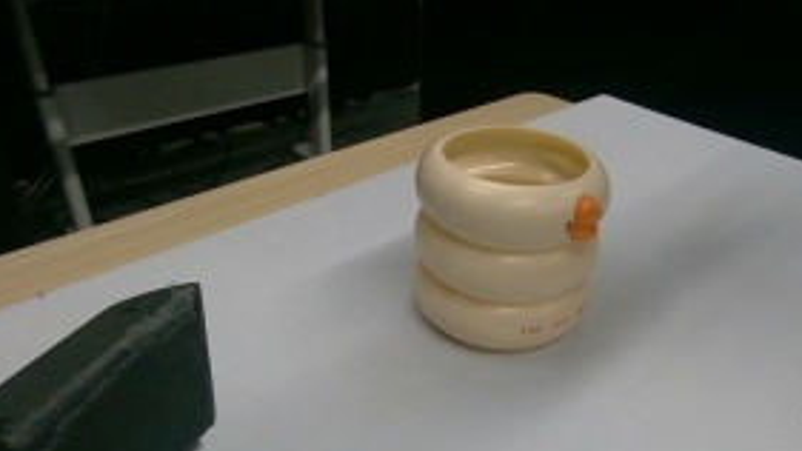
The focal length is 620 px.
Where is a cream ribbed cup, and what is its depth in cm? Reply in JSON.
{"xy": [509, 235], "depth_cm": 29.8}
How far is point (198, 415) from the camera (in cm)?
8.4
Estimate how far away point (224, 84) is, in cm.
171.5
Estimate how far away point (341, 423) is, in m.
0.30
